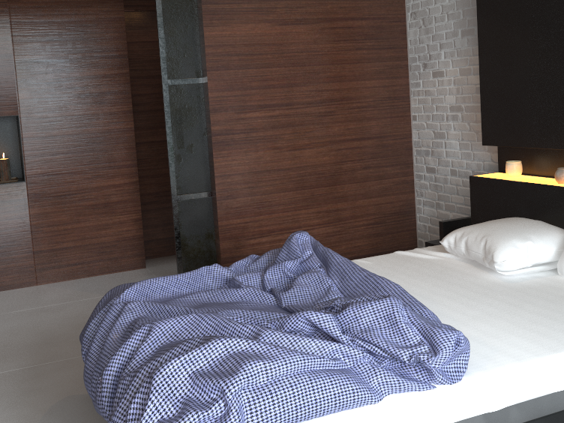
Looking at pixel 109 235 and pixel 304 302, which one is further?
pixel 109 235

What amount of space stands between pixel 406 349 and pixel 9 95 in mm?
3894

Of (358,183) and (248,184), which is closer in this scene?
(248,184)

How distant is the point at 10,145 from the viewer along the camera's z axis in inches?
203

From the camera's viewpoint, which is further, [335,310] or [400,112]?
[400,112]

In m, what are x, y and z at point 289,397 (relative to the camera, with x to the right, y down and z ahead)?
(0.02, 0.48, 1.75)

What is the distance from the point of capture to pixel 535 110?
3478 millimetres

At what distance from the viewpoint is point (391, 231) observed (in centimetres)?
482

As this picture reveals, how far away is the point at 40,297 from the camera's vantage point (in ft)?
15.5

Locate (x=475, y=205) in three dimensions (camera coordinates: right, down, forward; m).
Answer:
(1.10, -0.04, 3.85)

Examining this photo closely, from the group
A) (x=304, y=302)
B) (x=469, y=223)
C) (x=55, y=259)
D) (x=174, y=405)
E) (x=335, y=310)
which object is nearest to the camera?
(x=174, y=405)

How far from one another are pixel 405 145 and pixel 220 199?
4.74 ft

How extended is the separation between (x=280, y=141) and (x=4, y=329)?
2.09 meters

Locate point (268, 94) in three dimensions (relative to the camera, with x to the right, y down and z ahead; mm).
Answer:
(-85, -768, 4290)

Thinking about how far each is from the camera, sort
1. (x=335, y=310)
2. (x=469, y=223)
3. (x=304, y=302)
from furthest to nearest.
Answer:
(x=469, y=223)
(x=304, y=302)
(x=335, y=310)

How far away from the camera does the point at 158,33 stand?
4.03m

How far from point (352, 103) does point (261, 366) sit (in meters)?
3.06

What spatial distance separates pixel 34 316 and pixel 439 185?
282 centimetres

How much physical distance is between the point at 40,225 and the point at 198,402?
366 cm

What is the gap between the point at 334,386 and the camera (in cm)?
182

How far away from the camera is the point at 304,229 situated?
4.53 meters

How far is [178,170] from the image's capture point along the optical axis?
166 inches

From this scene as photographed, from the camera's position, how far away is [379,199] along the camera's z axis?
15.6 ft
